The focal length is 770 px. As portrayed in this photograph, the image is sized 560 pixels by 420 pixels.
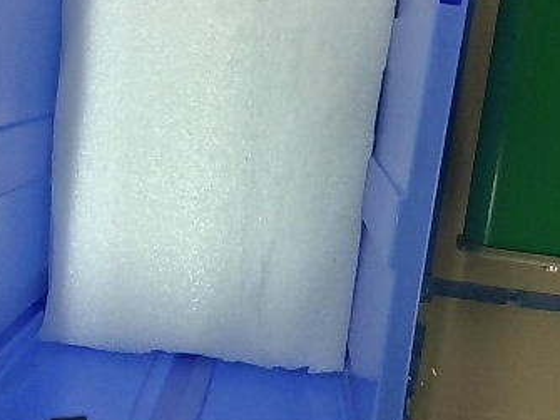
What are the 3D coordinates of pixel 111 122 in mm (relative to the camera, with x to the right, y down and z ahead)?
(-90, -47, 410)

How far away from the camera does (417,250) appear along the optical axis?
0.322m

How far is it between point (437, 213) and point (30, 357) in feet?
0.776

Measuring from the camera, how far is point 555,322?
0.458m

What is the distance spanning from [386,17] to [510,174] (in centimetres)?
10.2

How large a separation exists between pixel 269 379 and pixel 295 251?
0.232ft

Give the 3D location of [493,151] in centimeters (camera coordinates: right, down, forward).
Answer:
(10.3, -2.8, 37.4)

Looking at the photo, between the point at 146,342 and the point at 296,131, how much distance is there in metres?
0.143

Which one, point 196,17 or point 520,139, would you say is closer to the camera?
point 520,139

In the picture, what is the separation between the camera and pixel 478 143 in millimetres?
380

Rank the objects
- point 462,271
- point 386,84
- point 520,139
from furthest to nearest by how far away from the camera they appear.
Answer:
point 462,271 → point 386,84 → point 520,139

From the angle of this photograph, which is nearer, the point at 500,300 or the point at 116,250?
the point at 116,250

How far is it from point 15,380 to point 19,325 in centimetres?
3.0

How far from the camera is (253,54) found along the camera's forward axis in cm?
40.2

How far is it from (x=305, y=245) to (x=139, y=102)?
0.385 ft

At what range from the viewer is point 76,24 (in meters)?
0.400

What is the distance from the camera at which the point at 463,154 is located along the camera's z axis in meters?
0.434

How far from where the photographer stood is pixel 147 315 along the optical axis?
0.430 m

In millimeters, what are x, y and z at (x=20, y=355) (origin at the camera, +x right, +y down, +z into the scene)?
(-136, 76, 411)

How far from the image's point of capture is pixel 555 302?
1.493 ft

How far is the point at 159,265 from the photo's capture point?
0.425 m

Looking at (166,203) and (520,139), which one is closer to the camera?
(520,139)

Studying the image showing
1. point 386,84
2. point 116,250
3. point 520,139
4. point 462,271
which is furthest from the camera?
point 462,271
